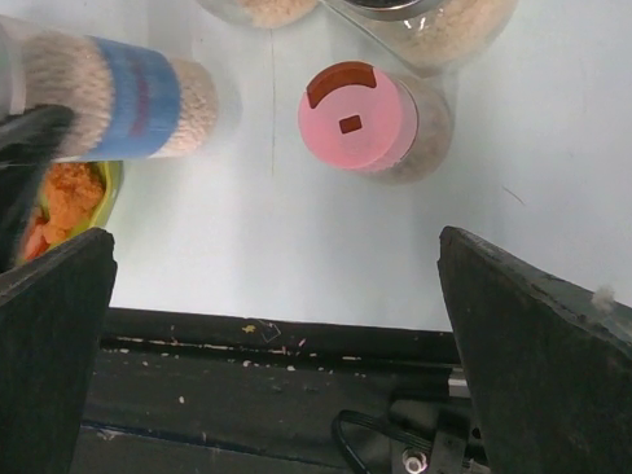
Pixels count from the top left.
- Quick one: tapping the pink-lidded jar at (374, 115) to move it nearer the white-lidded jar at (16, 64). right or left side, as seen in the image?
- Right.
- If a tool must reach the white-lidded jar at (16, 64) from the side facing the pink-lidded jar at (374, 115), is that right or left, from the camera's view?
- Right.
